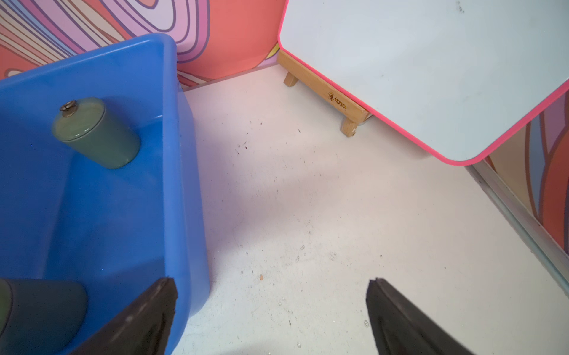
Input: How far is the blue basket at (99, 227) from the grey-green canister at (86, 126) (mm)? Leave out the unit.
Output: 145
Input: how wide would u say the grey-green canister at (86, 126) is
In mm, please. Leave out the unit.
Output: 78
